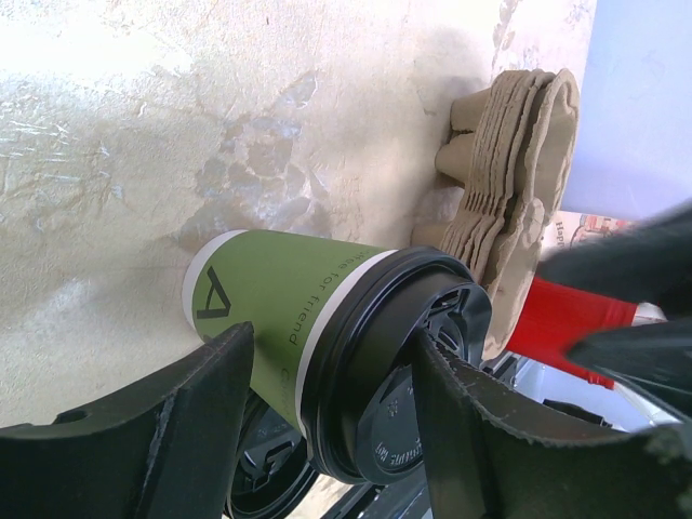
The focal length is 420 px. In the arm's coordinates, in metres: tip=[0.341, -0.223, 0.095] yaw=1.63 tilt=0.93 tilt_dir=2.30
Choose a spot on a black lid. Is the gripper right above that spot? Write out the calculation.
Black lid: pixel (275, 476)
Spot straight below the gripper: (329, 332)
Error right in the picture: about 0.018 m (measured in the arm's xy plane; from this camera angle, the point appears left of the landing spot)
Error up in the picture: about -0.122 m
Picture right, in the arm's axes = (cos(yaw), sin(yaw)) = (cos(1.63), sin(1.63)) = (-0.059, 0.998)
Picture up, in the arm's axes = (-sin(yaw), cos(yaw)) = (-0.998, -0.059)
Move = error right * picture right + error up * picture up = 0.018 * (-0.059, 0.998) + (-0.122) * (-0.998, -0.059) = (0.121, 0.025) m
Goal = tip + move = (0.341, -0.223) + (0.121, 0.025) = (0.462, -0.198) m
Distance to move = sqrt(0.121^2 + 0.025^2) = 0.124 m
Lined up (within 0.02 m)? 0.124 >= 0.02, so no
